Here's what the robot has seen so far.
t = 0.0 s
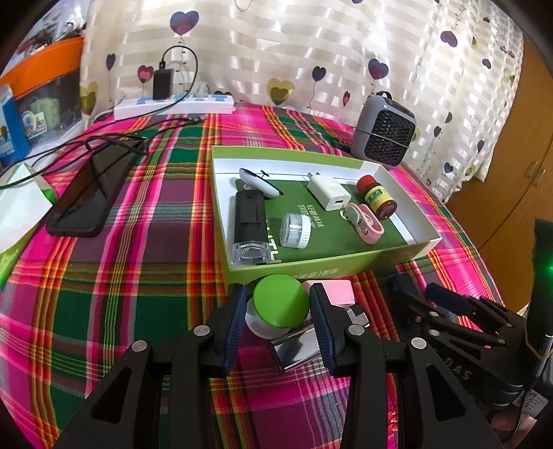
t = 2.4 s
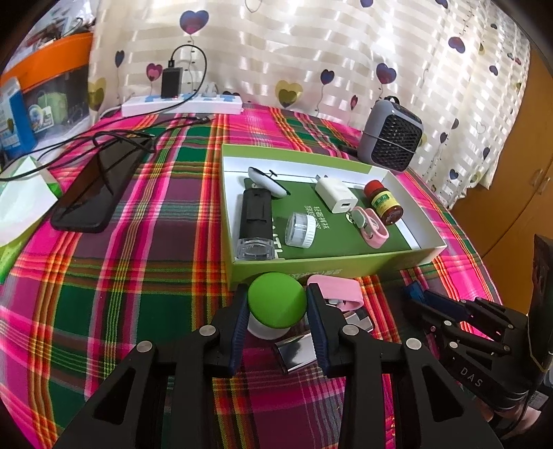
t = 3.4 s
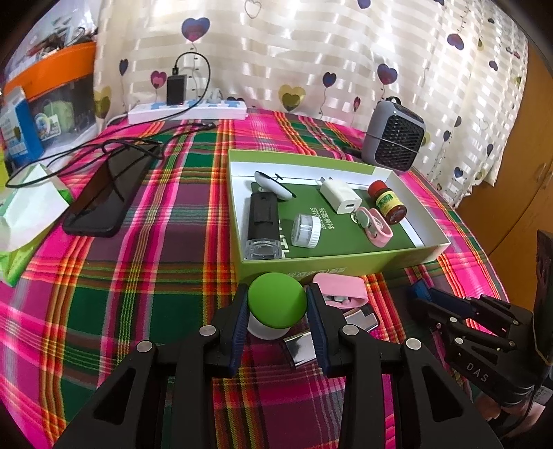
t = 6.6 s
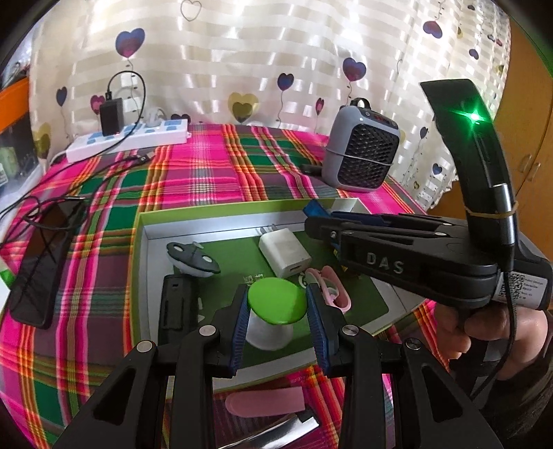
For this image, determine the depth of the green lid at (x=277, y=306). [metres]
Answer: 0.107
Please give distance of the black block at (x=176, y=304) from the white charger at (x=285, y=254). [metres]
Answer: 0.096
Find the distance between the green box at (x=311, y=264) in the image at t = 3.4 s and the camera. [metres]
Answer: 0.137
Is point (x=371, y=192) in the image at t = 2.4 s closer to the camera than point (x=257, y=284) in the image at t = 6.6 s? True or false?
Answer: false
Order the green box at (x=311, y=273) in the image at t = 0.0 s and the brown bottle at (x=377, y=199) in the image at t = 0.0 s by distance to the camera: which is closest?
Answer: green box
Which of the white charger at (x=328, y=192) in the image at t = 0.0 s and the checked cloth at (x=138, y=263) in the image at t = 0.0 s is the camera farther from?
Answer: white charger
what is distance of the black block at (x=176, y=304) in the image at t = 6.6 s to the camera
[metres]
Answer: 0.126
